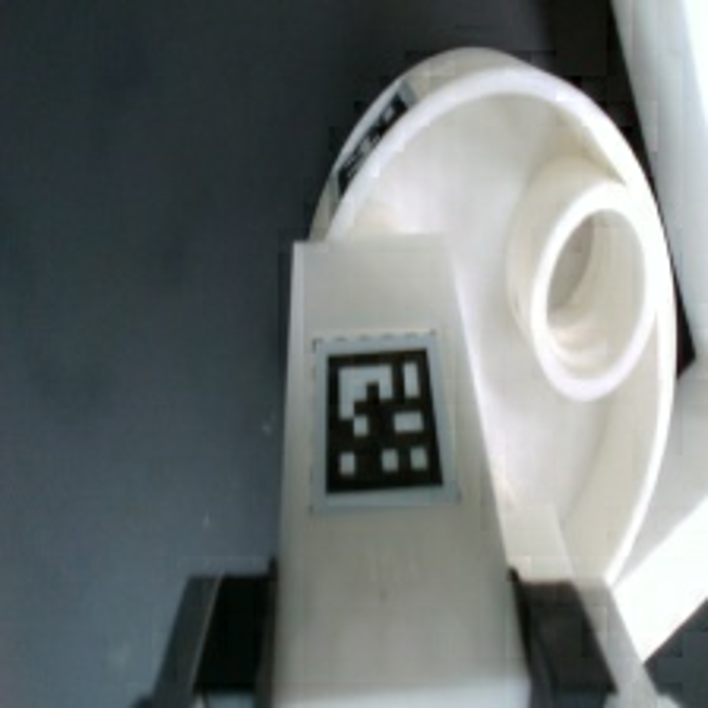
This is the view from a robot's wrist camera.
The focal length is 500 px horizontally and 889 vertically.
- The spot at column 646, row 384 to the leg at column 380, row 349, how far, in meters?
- 0.095 meters
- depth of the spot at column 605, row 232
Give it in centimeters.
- 14.4 centimeters
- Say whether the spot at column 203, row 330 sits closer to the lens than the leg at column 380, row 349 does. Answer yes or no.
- no
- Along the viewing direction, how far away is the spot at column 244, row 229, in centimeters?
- 14.7 centimeters
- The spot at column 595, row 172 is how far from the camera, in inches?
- 5.0 inches
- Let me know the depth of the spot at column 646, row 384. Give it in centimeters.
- 14.4 centimeters
